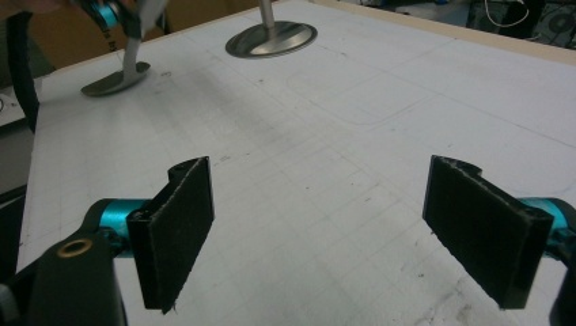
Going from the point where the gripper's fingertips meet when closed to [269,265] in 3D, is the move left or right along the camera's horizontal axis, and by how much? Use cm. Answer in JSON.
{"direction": "left", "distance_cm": 1.9}

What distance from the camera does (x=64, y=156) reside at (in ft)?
0.986

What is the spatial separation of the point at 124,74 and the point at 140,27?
145mm

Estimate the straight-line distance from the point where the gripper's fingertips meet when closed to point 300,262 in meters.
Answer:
0.081

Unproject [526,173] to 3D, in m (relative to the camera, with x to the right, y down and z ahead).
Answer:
(0.163, 0.007, 0.198)

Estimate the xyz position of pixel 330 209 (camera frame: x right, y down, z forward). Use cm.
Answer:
(3.0, 3.2, 20.1)

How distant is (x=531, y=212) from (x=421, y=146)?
7.06 inches

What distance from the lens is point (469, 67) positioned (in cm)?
31.7

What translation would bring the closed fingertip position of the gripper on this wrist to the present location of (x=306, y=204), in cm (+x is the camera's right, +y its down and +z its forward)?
(0.5, 2.1, 9.5)

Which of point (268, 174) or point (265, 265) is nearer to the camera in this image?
point (265, 265)

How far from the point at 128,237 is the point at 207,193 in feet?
0.114

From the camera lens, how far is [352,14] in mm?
513

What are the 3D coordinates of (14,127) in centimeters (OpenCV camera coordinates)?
(-148.7, -19.9, 159.8)

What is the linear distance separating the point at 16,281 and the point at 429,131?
262 millimetres

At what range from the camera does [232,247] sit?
7.46 inches

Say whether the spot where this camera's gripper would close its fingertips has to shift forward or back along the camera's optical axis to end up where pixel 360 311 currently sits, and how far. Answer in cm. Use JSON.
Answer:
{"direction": "forward", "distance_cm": 3.7}

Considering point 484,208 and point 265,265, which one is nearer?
point 484,208

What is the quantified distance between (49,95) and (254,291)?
0.456 metres

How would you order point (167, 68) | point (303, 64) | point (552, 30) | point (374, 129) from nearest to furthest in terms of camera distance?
point (374, 129)
point (303, 64)
point (167, 68)
point (552, 30)

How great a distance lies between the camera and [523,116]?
0.244m

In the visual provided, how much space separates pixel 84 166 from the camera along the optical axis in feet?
0.928

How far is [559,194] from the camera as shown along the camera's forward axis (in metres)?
0.182

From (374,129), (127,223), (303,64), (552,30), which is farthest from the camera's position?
(552,30)

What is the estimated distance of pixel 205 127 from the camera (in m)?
0.304

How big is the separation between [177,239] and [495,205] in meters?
0.081

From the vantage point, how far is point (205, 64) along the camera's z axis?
43.2 centimetres

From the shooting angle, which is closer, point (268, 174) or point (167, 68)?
point (268, 174)
